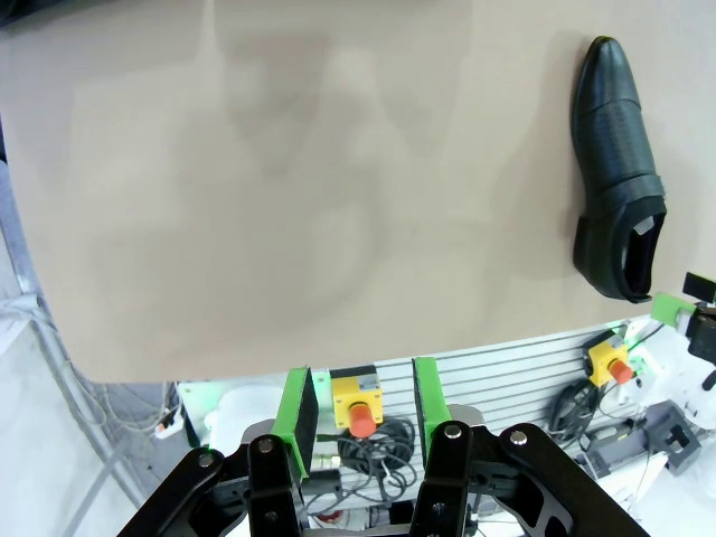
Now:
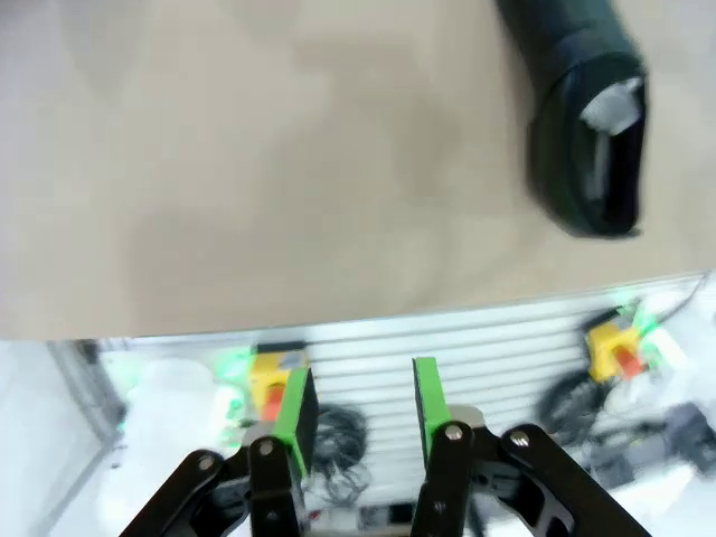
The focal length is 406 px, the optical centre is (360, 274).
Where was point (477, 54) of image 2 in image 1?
[553, 170]
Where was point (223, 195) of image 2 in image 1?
[369, 267]
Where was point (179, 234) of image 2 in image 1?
[327, 296]
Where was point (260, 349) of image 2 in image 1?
[336, 374]
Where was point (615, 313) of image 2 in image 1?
[611, 333]
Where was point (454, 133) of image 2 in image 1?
[532, 225]
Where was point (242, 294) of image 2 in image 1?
[370, 340]
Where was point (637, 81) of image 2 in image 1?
[660, 208]
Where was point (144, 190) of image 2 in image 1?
[301, 261]
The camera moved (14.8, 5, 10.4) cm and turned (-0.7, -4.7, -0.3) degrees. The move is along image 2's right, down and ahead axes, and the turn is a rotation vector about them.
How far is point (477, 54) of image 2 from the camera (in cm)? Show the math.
Same point in image 1: (553, 170)
Lens distortion: too large to triangulate
Depth by eye ≈ 26.1 cm
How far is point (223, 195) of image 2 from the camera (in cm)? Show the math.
Same point in image 1: (369, 267)
Lens distortion: too large to triangulate
Depth by eye ≈ 29.9 cm
